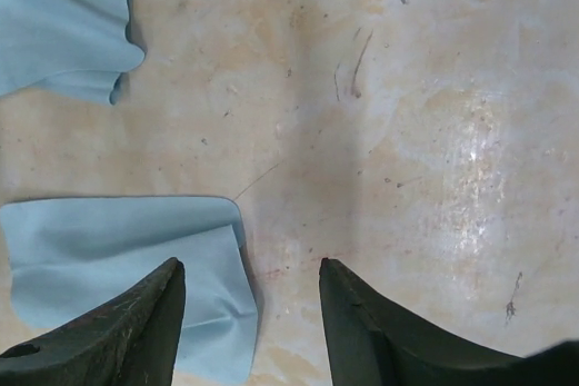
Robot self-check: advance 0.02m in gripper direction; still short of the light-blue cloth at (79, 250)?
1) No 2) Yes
2
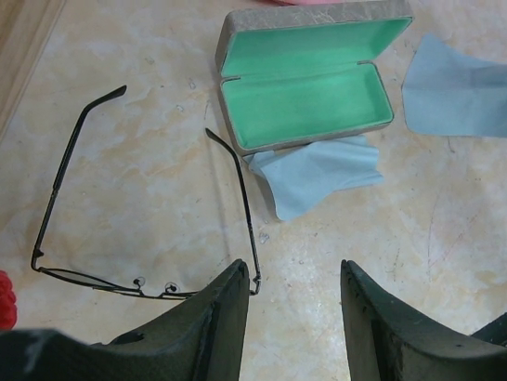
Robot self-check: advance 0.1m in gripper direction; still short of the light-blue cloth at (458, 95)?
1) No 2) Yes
2
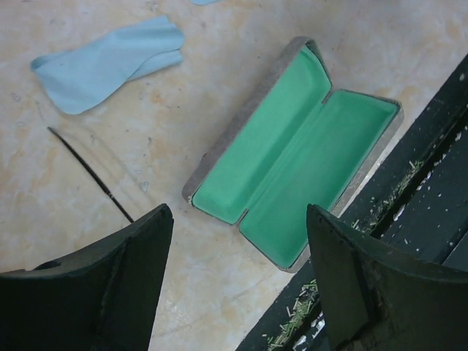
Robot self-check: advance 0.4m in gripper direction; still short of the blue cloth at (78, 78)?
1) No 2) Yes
1
